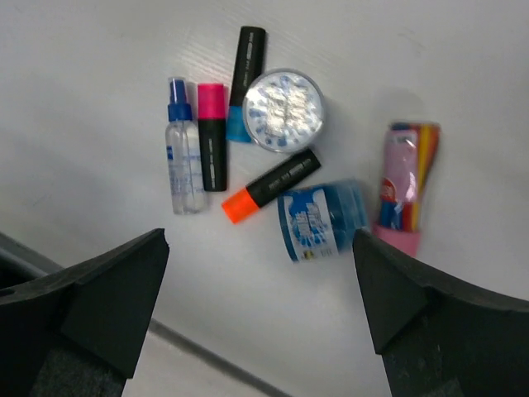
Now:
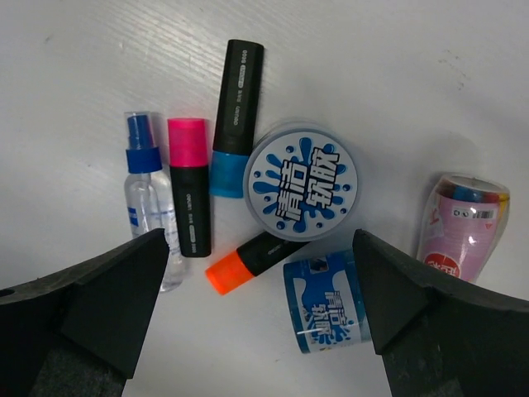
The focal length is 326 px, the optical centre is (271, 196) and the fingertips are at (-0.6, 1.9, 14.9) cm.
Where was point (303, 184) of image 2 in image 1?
[283, 110]
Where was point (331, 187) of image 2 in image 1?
[302, 111]
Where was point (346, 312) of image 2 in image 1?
[322, 217]
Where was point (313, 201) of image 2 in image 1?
[290, 122]
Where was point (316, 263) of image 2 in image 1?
[303, 189]
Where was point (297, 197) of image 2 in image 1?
[279, 119]
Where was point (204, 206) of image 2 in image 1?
[221, 150]
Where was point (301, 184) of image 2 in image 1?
[281, 109]
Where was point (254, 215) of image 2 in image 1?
[250, 133]
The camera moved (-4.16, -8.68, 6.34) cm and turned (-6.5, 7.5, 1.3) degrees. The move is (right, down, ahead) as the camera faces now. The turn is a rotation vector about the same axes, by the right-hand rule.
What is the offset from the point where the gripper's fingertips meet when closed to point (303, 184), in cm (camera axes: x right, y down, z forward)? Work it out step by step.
In image 1: (283, 110)
Lens distortion: small
Corrected for the turn = (283, 110) rotated by (6.5, -7.5, -1.3) degrees = (237, 69)
Parallax in y = 69 − 184 = -115 px
Pixels from centre = 69 − 196 = -127 px
Depth = (focal length × move down − pixels from centre × move ahead) / parallax = (326 × (-8.68) − (-127) × 6.34) / (-115) = (-2829.68 − (-805.18)) / (-115) = -2024.5 / (-115) = 17.6 cm
Right of the camera = (x − centre x) × depth / focal length = (303 − 271) × 17.6 / 326 = 1.7 cm
Down from the camera = (y − centre y) × depth / focal length = (184 − 196) × 17.6 / 326 = -0.6 cm
From the fingertips = (right, down, depth) − fingertips = (1.7, -0.6, 17.6) − (-0.6, 1.9, 14.9) = (2.3, -2.5, 2.7) cm
Would closing now pinch that exact spot? no
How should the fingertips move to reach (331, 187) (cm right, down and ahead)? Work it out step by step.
In image 1: (302, 111)
Lens distortion: small
Corrected for the turn = (302, 111) rotated by (6.5, -7.5, -1.3) degrees = (257, 70)
Parallax in y = 70 − 187 = -117 px
Pixels from centre = 70 − 196 = -126 px
Depth = (focal length × move down − pixels from centre × move ahead) / parallax = (326 × (-8.68) − (-126) × 6.34) / (-117) = (-2829.68 − (-798.84)) / (-117) = -2030.84 / (-117) = 17.4 cm
Right of the camera = (x − centre x) × depth / focal length = (331 − 271) × 17.4 / 326 = 3.2 cm
Down from the camera = (y − centre y) × depth / focal length = (187 − 196) × 17.4 / 326 = -0.5 cm
From the fingertips = (right, down, depth) − fingertips = (3.2, -0.5, 17.4) − (-0.6, 1.9, 14.9) = (3.8, -2.4, 2.5) cm
Would closing now pinch that exact spot? no
